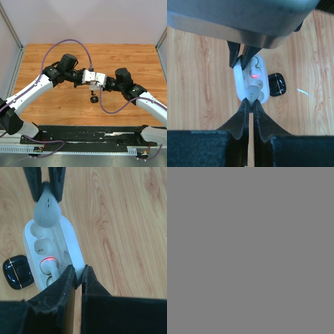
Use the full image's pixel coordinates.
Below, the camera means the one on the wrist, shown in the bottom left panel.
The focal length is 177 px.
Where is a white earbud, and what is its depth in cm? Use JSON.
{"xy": [45, 211], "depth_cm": 10.3}
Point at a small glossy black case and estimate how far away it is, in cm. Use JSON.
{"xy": [17, 271], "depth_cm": 27.7}
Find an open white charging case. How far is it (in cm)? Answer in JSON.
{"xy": [71, 239], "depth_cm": 14.1}
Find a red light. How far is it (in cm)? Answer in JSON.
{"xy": [49, 258], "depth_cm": 14.6}
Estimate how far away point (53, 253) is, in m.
0.15
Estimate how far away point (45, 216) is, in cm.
10.6
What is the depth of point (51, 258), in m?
0.15
